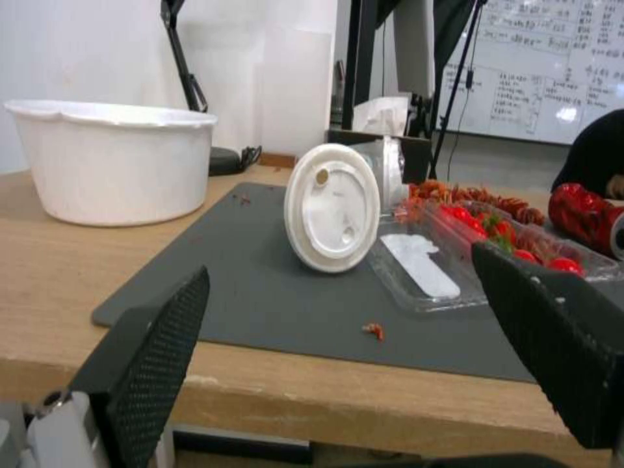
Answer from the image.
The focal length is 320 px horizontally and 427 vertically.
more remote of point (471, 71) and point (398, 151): Point (471, 71).
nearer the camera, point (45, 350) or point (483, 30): Point (45, 350).
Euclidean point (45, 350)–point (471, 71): 2.623m.
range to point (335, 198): 0.282m.
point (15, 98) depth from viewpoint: 0.791m.
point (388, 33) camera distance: 2.179m.
